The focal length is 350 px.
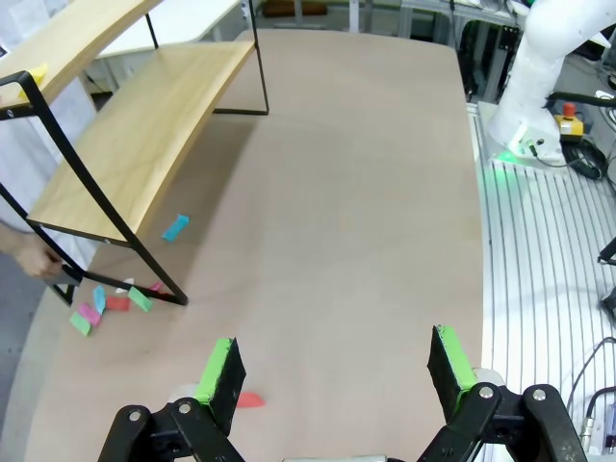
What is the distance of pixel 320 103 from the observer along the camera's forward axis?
2.186 ft

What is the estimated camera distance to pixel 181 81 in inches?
18.35

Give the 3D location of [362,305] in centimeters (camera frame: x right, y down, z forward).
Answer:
(6.4, 8.8, 43.8)

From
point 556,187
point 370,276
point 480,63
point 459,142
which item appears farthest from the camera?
point 480,63

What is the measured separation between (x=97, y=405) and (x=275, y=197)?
408mm

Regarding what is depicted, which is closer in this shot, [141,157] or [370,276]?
[141,157]

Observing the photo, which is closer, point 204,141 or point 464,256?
point 464,256

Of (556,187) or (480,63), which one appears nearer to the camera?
(556,187)

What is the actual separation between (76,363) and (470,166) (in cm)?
70.6

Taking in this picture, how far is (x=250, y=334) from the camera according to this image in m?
0.425

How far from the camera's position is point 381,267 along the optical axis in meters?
0.467

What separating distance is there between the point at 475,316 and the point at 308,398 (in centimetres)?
24.0

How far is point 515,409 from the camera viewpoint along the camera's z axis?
0.271 ft

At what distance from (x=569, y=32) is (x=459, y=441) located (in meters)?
0.749

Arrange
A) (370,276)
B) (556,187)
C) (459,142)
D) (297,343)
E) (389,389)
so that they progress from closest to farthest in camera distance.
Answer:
(389,389), (297,343), (370,276), (459,142), (556,187)

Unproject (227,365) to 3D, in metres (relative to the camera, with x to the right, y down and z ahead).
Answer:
(-0.032, 0.049, 0.124)

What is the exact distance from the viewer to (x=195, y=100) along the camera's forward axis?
432 mm

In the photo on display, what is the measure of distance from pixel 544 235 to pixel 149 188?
29.11 inches

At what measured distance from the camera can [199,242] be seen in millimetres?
503

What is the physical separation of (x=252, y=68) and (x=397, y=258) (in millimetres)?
577

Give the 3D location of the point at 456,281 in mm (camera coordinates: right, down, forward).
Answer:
(197, 61, 449)

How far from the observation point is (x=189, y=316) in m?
0.440

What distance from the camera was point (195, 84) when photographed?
456 mm
